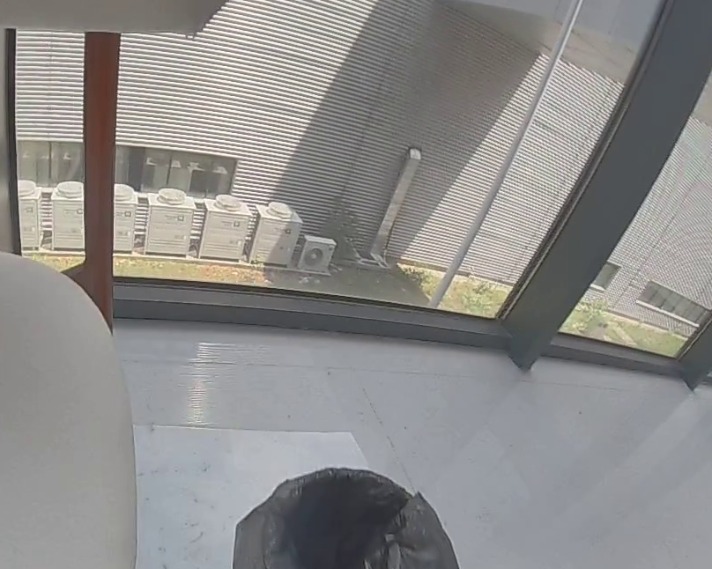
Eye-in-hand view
What's the camera depth reading for pixel (290, 3)? In cm, please.
88.5 cm
depth from camera for pixel (458, 158)
In cm, please.
122.4 cm
Is the gap between the camera and pixel (520, 528) smaller than 200 cm?
Yes
Is it pixel (11, 42) or pixel (465, 219) that's closer to the camera?
Pixel (11, 42)
how much behind pixel (213, 374) is pixel (369, 359)
In cm, please.
26.3 cm
how far is it pixel (465, 219) to pixel (213, 374)
In cm, please.
81.1 cm
How far do you reckon pixel (458, 158) is from pixel (369, 359)? In cm, please.
55.1 cm
